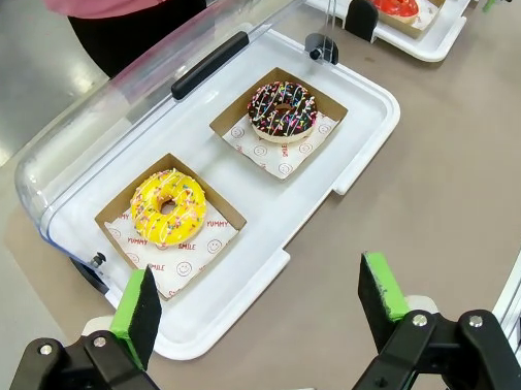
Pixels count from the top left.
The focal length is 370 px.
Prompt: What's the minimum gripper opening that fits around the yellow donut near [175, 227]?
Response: 0.090 m

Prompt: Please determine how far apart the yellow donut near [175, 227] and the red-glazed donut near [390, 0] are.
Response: 0.539 m

